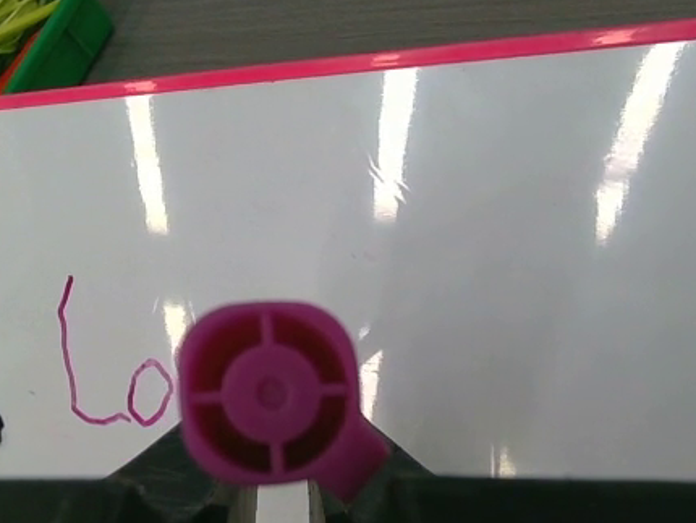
1. Which is the more distant of pixel column 680, row 15 and pixel column 230, row 264? Answer in a sentence.
Between pixel column 680, row 15 and pixel column 230, row 264, the more distant from the lens is pixel column 680, row 15.
2. Depth estimate for pixel column 114, row 38, please. (Unit: centimetres) Answer in a sentence.
In this image, the depth of pixel column 114, row 38 is roughly 60.9 cm.
3. Determine whether pixel column 319, row 347 is positioned at a distance of less than 3 cm from the camera. Yes or no?
no
4. Tell me if pixel column 458, row 403 is nearer to the camera than 37 cm. Yes or no?
yes
